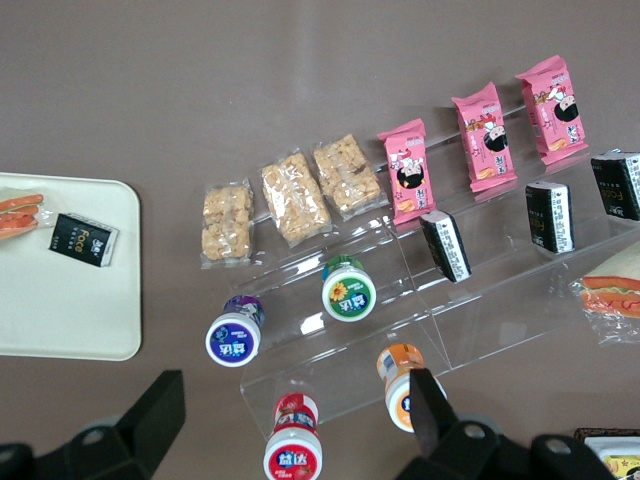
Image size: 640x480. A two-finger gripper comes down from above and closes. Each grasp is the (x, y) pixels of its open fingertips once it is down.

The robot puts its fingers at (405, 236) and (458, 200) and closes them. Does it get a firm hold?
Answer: Yes

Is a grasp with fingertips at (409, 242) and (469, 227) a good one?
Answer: Yes

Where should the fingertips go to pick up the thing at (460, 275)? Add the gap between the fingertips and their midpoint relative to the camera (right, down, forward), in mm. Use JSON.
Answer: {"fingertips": [[422, 252], [463, 237]], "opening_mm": 50, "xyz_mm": [136, 5, 444]}

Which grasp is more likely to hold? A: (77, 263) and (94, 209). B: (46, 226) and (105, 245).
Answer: A

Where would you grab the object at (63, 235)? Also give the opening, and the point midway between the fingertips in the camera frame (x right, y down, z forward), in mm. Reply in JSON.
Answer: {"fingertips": [[80, 264], [97, 211]], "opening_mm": 81, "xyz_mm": [-330, -4, 535]}

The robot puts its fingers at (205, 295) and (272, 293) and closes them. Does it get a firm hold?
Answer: No

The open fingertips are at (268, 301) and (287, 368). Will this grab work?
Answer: No

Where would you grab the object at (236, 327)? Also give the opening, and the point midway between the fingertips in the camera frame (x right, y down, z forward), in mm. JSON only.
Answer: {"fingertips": [[206, 316], [269, 345]], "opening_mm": 76, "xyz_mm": [-95, 100, 424]}

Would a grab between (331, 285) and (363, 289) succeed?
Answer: No

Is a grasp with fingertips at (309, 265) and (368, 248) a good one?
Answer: No

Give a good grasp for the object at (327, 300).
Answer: [[313, 298], [380, 278]]

